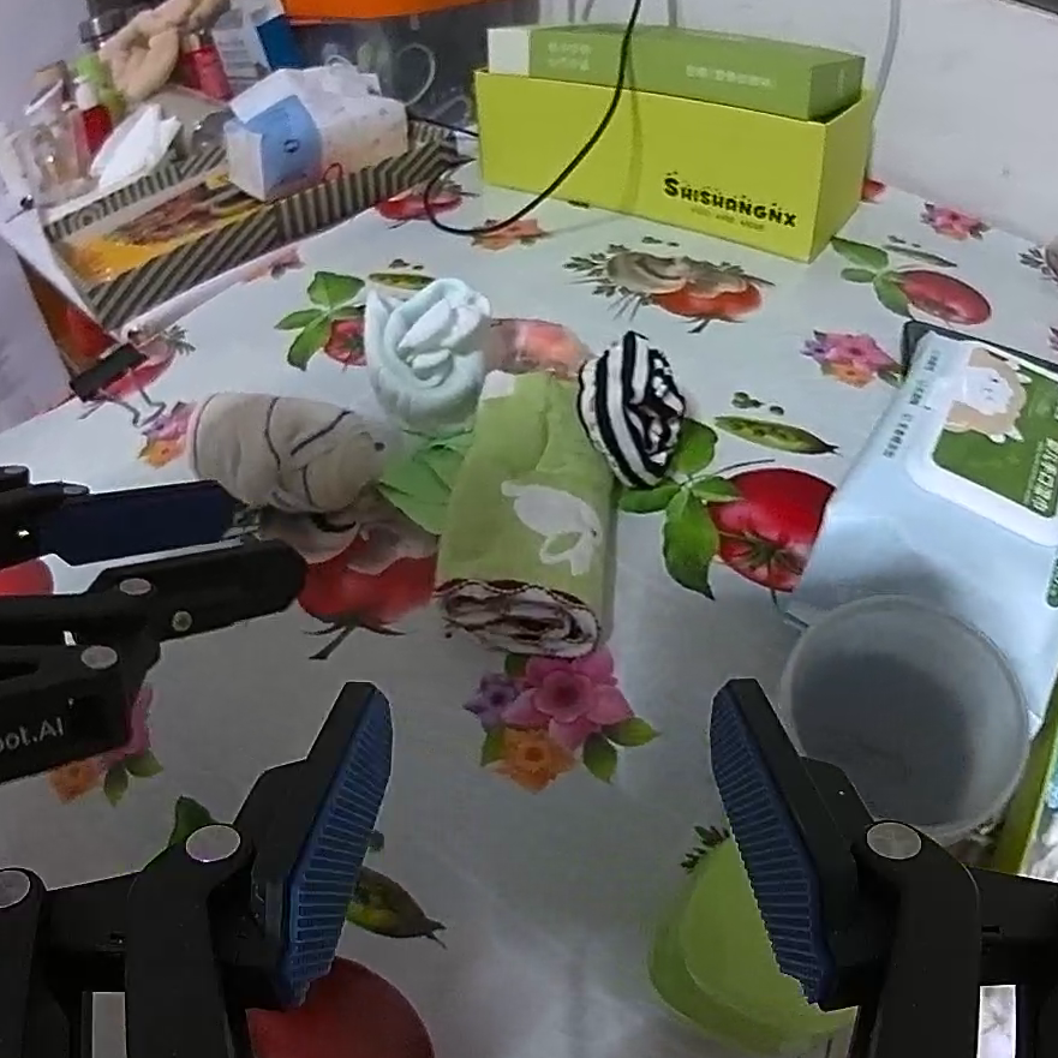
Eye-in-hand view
In real life, the bigger of the green towel at (531,510) and the black-and-white striped roll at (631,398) is the green towel.
The answer for where the yellow-green box at (743,174) is vertically in the image relative to the green towel at (531,510) is up.
Pushing the green towel at (531,510) to the yellow-green box at (743,174) moves it, in depth from the camera, farther
Left/right direction to push the yellow-green box at (743,174) to the green towel at (531,510): left.
Pushing the yellow-green box at (743,174) to the black-and-white striped roll moves it, in depth from the camera, closer
